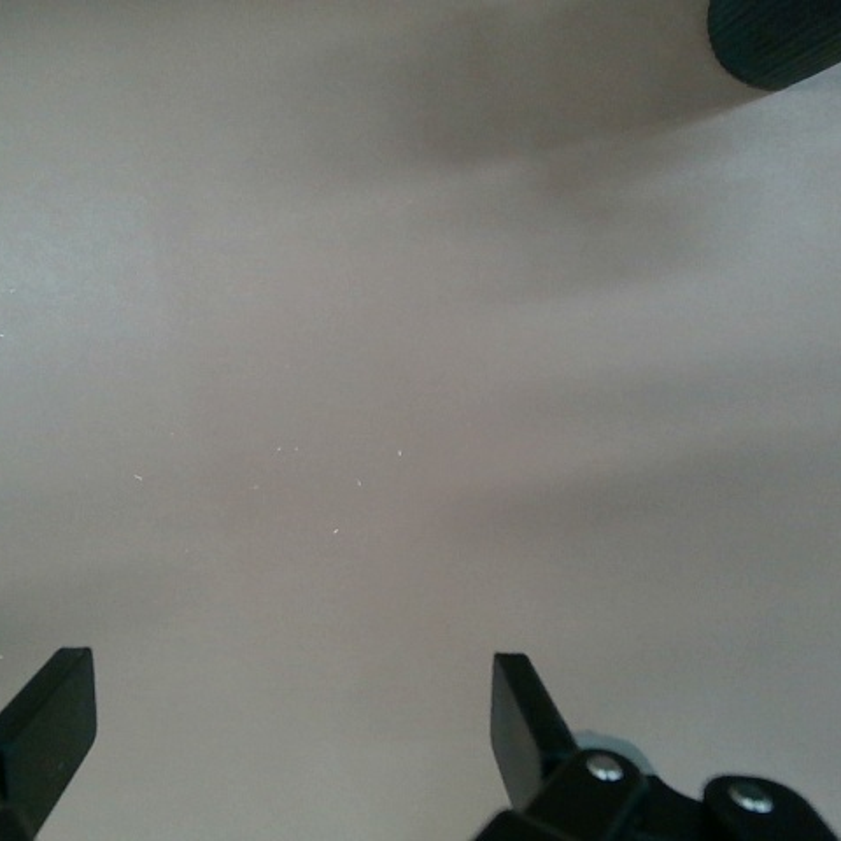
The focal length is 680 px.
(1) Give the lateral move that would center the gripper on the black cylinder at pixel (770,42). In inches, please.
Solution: 10.3 in to the right, approximately.
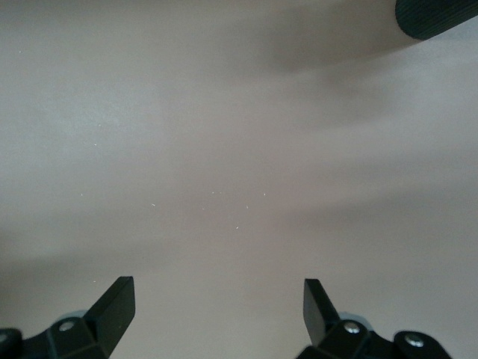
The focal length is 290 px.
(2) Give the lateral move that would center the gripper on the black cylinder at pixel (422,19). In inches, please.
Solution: 10.3 in to the right, approximately.
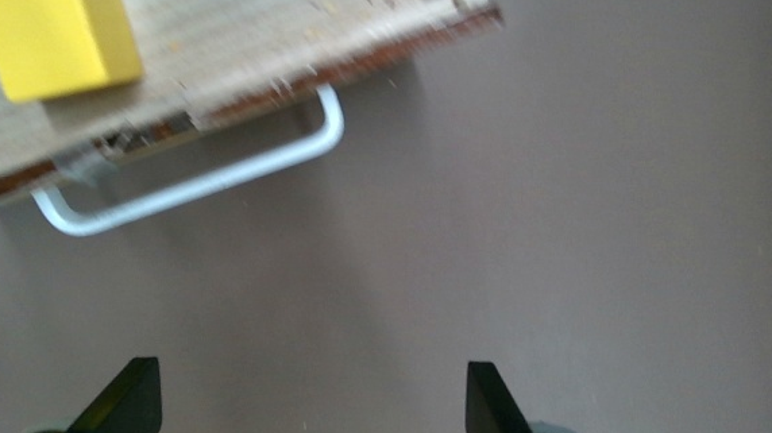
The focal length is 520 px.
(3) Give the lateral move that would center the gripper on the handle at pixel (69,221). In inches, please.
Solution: 5.5 in to the left, approximately.
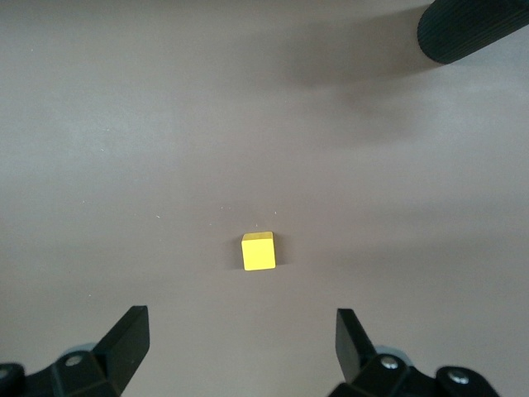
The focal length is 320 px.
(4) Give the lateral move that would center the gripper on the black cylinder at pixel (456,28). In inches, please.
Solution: 9.6 in to the right, approximately.
